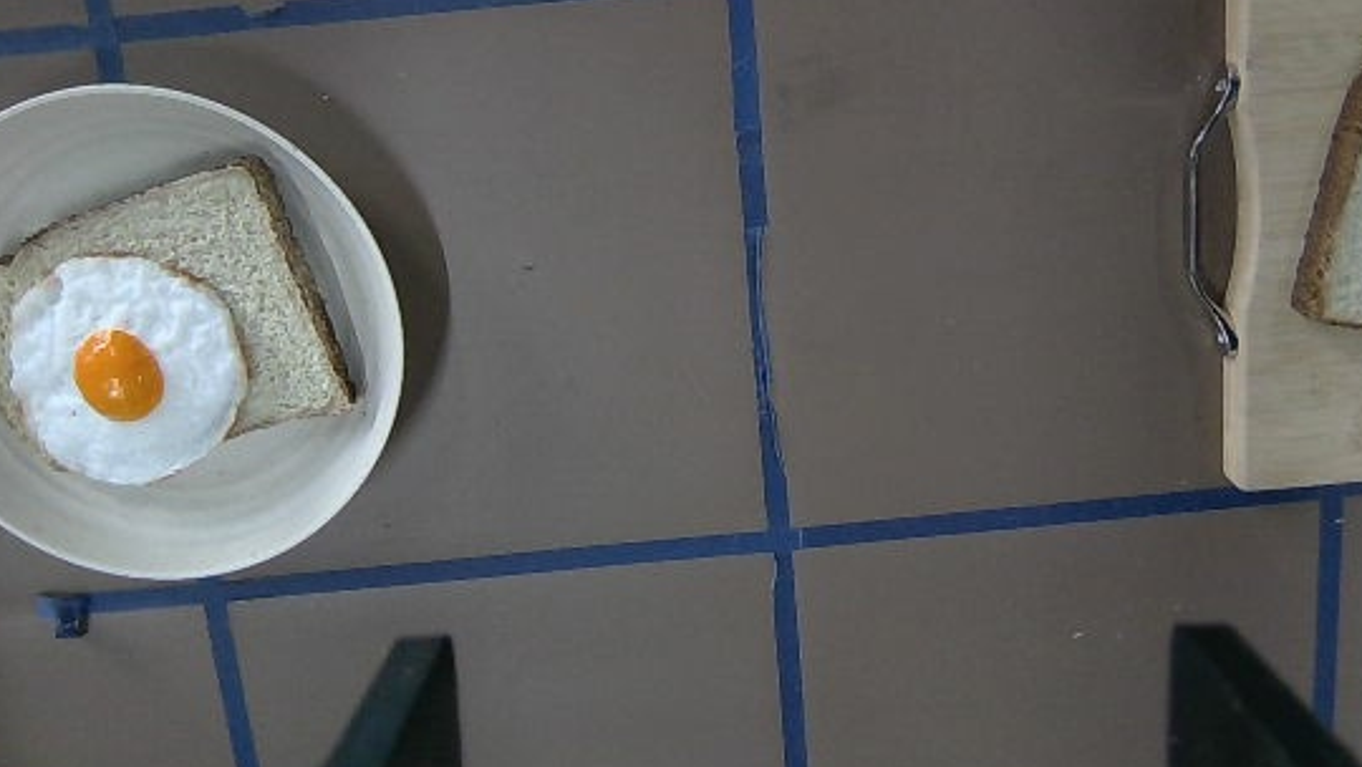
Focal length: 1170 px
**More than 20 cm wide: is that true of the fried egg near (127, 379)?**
no

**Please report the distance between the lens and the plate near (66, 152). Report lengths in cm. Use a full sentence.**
Seen from the camera, the plate near (66, 152) lies at a depth of 44.5 cm.

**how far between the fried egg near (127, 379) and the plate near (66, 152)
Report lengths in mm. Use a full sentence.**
Measured point to point, the fried egg near (127, 379) and the plate near (66, 152) are 89 mm apart.

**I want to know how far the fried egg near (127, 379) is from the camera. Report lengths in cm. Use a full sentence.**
The camera sees the fried egg near (127, 379) at a depth of 44.8 cm.

